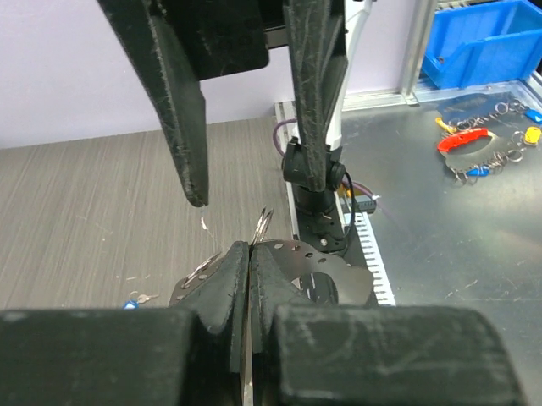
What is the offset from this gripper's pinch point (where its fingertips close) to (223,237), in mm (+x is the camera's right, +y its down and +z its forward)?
(-72, 39, 468)

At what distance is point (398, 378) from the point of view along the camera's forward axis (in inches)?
1.23

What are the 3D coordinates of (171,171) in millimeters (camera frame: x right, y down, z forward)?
(-202, -64, 733)

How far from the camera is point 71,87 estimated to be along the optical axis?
2.488 feet

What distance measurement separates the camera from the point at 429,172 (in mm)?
675

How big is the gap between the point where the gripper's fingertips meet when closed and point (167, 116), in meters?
0.06

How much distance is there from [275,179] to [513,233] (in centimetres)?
39.5

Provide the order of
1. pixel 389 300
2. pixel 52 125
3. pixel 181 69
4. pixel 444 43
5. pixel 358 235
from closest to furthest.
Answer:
pixel 181 69 → pixel 389 300 → pixel 358 235 → pixel 52 125 → pixel 444 43

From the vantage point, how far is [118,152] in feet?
2.57

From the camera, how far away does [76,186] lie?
2.376 ft

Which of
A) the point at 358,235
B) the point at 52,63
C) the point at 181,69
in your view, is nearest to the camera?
the point at 181,69

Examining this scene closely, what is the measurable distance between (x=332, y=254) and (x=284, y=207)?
126 millimetres

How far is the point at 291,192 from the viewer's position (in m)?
0.67

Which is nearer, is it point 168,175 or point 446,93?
point 168,175

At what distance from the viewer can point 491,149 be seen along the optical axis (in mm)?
693

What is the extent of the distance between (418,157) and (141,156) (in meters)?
0.56

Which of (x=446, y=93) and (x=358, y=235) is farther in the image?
(x=446, y=93)

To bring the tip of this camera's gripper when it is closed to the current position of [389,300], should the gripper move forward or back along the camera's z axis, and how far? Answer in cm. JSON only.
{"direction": "forward", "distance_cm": 37.4}

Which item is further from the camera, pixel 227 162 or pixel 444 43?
pixel 444 43

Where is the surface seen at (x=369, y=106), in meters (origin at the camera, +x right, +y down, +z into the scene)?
(0.216, -0.211, 0.815)

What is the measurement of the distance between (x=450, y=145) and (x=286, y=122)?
0.33 metres

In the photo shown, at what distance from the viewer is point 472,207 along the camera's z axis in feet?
2.02

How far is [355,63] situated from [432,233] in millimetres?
407

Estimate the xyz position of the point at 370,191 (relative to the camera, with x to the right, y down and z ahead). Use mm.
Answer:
(175, -20, 656)

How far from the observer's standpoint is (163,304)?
0.54 metres

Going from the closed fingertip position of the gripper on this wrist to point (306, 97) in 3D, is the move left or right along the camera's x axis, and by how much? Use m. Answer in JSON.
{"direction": "right", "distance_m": 0.022}

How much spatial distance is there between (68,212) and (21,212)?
100 mm
